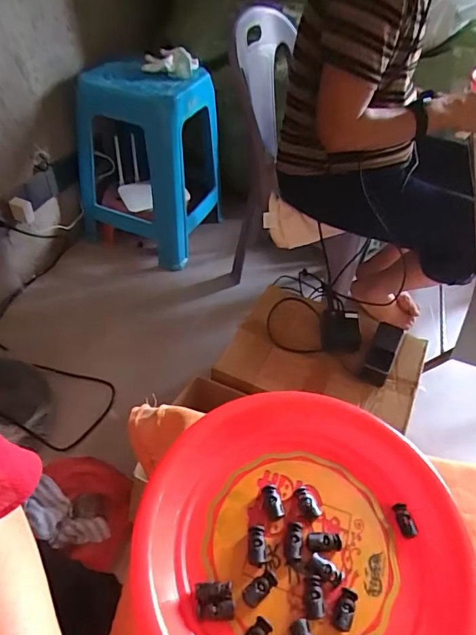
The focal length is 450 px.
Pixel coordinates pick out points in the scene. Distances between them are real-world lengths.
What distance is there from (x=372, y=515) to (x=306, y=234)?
75.3 centimetres

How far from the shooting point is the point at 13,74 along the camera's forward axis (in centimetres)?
97.1

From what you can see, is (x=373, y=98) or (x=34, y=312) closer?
(x=373, y=98)

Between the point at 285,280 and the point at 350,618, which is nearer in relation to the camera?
the point at 350,618

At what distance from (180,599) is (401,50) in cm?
94.8

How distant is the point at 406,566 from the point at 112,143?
126.0 centimetres

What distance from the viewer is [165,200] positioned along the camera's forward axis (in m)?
1.311

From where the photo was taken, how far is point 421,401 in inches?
44.90

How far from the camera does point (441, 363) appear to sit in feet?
3.704

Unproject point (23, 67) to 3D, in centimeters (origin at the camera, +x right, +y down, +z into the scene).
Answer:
(-46.8, -54.5, 98.7)

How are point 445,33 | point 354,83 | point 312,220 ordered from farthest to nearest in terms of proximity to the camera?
point 445,33 → point 312,220 → point 354,83

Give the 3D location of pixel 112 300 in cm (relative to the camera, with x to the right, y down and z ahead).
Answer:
(-34.2, -4.7, 123.2)

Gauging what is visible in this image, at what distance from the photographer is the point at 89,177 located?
1.275m

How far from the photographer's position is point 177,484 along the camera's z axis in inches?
14.94

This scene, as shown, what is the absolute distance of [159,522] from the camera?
1.183ft

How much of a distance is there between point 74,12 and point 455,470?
3.797 ft

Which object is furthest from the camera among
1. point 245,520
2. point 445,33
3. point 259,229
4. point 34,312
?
point 445,33

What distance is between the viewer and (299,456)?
1.377ft

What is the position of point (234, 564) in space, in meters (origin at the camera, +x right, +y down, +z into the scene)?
(-0.002, 0.193, 0.354)

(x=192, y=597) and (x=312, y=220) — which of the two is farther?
(x=312, y=220)

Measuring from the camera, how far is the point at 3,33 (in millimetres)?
902

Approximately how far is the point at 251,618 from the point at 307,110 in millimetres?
849

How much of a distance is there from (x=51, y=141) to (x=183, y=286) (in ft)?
1.636
